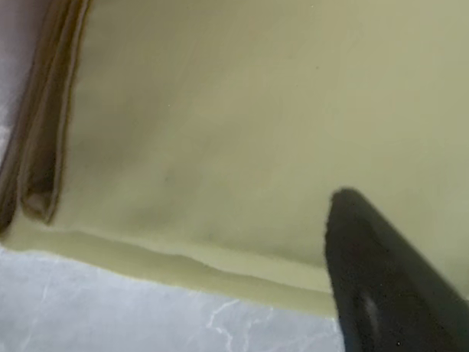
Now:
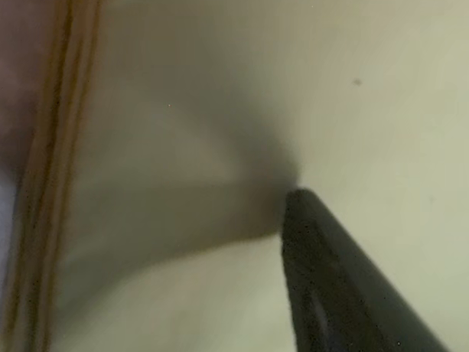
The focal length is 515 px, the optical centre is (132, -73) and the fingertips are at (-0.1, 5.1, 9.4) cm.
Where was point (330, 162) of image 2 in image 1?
[252, 8]
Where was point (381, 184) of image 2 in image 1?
[284, 39]
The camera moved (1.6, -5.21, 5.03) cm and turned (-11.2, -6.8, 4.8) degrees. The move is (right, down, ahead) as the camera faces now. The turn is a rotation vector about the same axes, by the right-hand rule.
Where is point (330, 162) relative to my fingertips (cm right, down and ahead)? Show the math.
In image 1: (252, 8)
Lens distortion: small
Corrected for the turn = (252, 8) rotated by (11.2, 6.8, -4.8) degrees = (320, -105)
Shift in y = -105 - 162 = -267 px
Pixels from centre = -105 - (-73) = -32 px
Depth = (focal length · move down - pixels from centre · move ahead) / shift = (515 · (-5.21) - (-32) · 5.03) / (-267) = (-2683.15 - (-160.96)) / (-267) = -2522.19 / (-267) = 9.4 cm
Right of the camera ≈ 3.6 cm
Down from the camera ≈ 4.0 cm
From the fingertips = (right, down, depth) - fingertips = (3.6, 4.0, 9.4) - (-0.1, 5.1, 9.4) = (3.7, -1.1, 0.0) cm
Would the fingertips close on that exact spot? maybe
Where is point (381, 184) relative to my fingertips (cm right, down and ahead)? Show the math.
In image 1: (284, 39)
Lens distortion: small
Corrected for the turn = (284, 39) rotated by (11.2, 6.8, -4.8) degrees = (354, -77)
Shift in y = -77 - 184 = -261 px
Pixels from centre = -77 - (-73) = -4 px
Depth = (focal length · move down - pixels from centre · move ahead) / shift = (515 · (-5.21) - (-4) · 5.03) / (-261) = (-2683.15 - (-20.12)) / (-261) = -2663.03 / (-261) = 10.2 cm
Right of the camera ≈ 4.9 cm
Down from the camera ≈ 4.8 cm
From the fingertips = (right, down, depth) - fingertips = (4.9, 4.8, 10.2) - (-0.1, 5.1, 9.4) = (5.0, -0.3, 0.8) cm
Would the fingertips close on that exact spot? no
